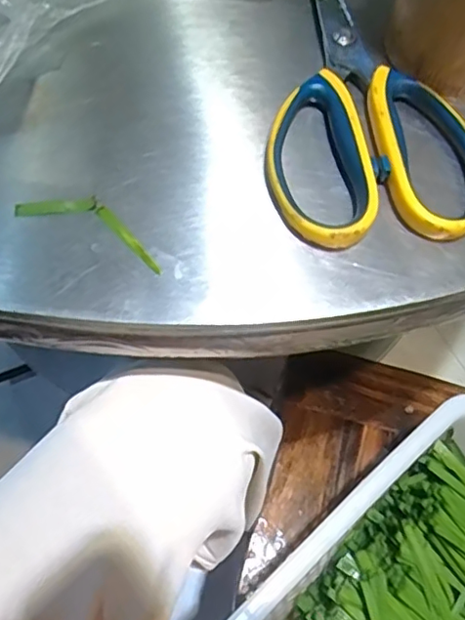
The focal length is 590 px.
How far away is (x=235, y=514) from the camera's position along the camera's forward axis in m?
0.305

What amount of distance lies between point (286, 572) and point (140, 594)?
0.124m

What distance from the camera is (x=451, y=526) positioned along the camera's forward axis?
15.39 inches

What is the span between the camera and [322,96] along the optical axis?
289 millimetres

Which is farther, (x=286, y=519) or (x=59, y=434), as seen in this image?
(x=286, y=519)

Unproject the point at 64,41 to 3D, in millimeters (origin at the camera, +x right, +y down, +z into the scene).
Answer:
(-94, -150, 329)

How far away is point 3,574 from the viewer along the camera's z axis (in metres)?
0.272

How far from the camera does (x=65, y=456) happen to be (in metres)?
0.285

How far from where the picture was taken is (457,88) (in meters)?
0.299

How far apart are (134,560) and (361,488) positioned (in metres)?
0.183

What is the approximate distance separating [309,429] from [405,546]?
0.150 meters

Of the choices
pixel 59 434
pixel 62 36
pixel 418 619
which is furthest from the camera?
pixel 418 619

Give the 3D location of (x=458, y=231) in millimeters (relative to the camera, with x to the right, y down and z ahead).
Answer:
(102, -35, 261)

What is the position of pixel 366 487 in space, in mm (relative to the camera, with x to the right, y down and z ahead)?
(91, 121, 398)

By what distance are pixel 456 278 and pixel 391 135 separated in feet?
0.248

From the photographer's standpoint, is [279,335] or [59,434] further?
[59,434]

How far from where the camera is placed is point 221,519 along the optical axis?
297 millimetres

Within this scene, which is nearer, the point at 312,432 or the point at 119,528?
the point at 119,528

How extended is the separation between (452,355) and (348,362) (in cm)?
52.7

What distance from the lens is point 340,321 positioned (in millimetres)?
259

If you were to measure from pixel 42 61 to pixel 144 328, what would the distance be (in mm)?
177

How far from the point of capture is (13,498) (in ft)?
0.944

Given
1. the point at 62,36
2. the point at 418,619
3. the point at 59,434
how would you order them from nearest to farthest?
the point at 59,434, the point at 62,36, the point at 418,619
